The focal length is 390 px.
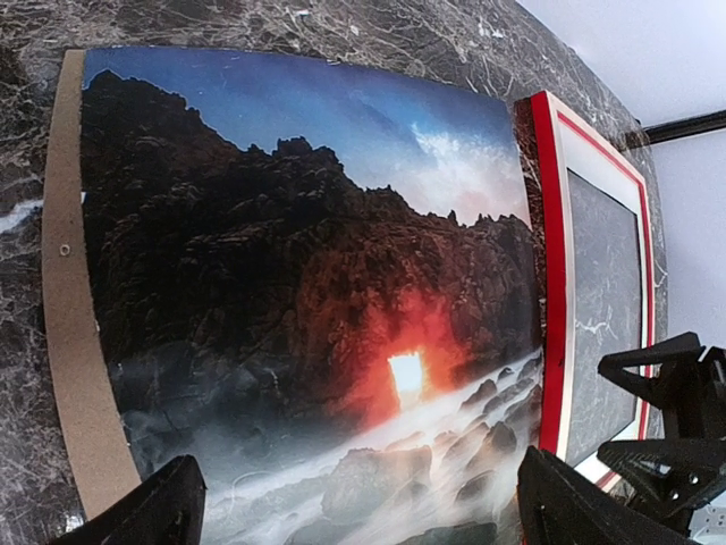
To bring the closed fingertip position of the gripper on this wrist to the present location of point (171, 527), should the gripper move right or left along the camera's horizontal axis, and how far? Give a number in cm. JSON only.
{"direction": "left", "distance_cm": 4.8}

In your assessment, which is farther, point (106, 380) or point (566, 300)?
point (566, 300)

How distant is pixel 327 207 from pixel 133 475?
0.155 meters

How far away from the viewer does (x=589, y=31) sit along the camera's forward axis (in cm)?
40.0

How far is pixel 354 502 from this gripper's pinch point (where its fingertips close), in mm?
119

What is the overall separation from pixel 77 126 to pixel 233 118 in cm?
7.3

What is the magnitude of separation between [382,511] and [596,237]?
36.2 centimetres

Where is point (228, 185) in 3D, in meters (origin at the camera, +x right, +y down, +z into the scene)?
(-0.056, -0.039, 0.165)

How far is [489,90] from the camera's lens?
0.940 ft

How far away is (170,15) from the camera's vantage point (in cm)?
15.2

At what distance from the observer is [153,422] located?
0.461 feet

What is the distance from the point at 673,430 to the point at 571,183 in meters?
0.258

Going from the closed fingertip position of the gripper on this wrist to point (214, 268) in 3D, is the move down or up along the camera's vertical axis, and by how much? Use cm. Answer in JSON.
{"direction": "up", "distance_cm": 5.6}

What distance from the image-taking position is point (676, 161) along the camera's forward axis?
24.65 inches

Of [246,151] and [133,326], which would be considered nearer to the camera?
[133,326]

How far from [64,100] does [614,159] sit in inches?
21.66

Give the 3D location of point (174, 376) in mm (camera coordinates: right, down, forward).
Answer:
(-75, 43, 147)

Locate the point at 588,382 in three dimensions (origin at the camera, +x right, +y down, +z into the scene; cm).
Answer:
(25.0, 11.5, 35.2)

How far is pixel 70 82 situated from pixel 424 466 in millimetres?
277

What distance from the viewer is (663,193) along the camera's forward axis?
657 millimetres

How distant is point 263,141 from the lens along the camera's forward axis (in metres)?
0.175

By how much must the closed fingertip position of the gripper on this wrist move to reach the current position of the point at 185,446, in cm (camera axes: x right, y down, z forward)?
(-7.5, 2.0, 5.4)

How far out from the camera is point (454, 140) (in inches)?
9.73

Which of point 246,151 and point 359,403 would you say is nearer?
point 246,151

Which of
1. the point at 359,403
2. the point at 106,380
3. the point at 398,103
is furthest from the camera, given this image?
the point at 398,103

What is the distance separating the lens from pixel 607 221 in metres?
0.405

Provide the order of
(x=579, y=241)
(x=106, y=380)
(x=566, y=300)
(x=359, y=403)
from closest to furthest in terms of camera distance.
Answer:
(x=106, y=380) → (x=359, y=403) → (x=566, y=300) → (x=579, y=241)
